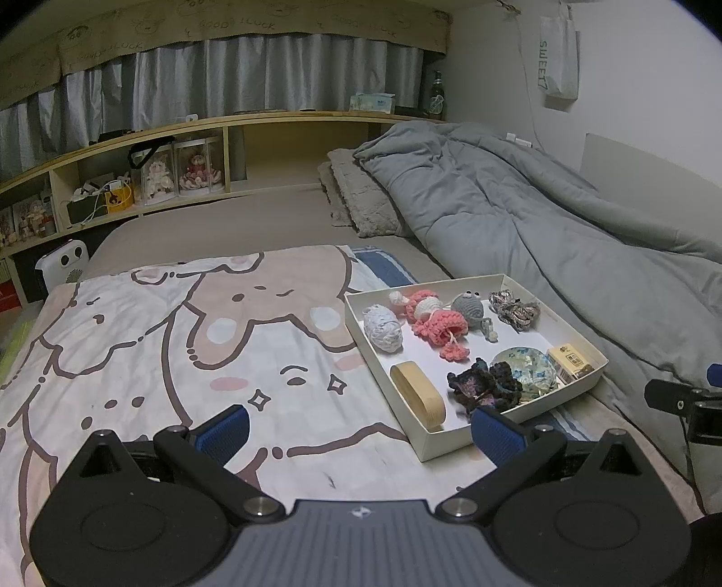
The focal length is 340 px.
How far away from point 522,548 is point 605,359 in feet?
1.565

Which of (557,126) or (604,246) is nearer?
(604,246)

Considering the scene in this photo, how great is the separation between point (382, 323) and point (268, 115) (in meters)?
0.935

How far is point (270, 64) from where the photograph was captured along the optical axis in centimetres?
106.3

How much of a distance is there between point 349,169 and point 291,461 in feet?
2.941

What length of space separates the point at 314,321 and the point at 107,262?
0.626 m

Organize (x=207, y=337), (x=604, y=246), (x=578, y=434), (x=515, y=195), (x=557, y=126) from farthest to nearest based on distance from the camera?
1. (x=557, y=126)
2. (x=515, y=195)
3. (x=604, y=246)
4. (x=207, y=337)
5. (x=578, y=434)

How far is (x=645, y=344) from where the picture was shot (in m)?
0.353

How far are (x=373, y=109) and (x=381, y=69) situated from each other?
1.004 ft

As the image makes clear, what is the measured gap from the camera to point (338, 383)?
16.59 inches

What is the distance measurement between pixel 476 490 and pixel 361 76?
5.351 ft

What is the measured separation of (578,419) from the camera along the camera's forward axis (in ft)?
1.269

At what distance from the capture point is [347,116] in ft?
3.436

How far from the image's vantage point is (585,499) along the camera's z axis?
0.174ft

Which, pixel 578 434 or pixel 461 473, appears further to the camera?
pixel 578 434

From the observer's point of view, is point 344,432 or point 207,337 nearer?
point 344,432

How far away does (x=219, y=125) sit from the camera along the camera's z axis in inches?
35.96

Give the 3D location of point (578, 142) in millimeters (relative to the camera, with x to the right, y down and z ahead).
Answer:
(726, -622, 816)

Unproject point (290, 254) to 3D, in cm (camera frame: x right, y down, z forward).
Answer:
(-14.8, -16.1, 69.6)

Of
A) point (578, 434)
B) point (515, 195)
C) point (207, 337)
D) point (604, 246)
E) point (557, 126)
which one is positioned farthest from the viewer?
point (557, 126)

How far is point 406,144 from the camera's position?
0.843 m

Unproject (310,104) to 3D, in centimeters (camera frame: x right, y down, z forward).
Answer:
(-21.6, -96.7, 120.1)

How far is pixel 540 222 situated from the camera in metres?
0.614
